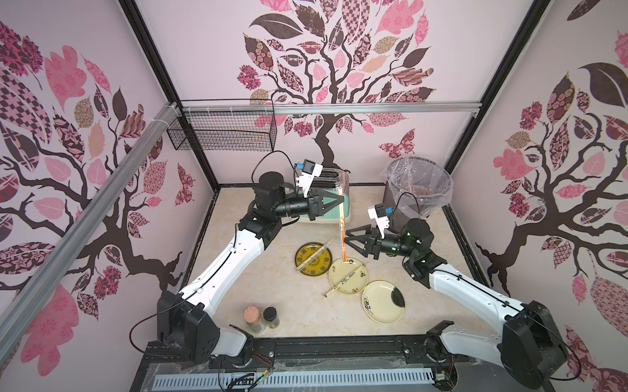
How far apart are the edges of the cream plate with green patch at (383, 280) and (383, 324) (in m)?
0.149
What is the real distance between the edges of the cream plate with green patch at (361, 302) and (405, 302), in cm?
15.4
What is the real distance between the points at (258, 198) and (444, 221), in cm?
90.7
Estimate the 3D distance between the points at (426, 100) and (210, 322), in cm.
103.2
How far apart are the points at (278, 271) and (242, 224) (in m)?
0.448
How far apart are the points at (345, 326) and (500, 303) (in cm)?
48.8
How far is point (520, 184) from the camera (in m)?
0.798
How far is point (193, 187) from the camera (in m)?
1.065
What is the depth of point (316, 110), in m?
0.950
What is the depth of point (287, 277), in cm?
92.6
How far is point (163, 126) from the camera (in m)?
0.813
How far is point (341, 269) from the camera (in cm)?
92.2
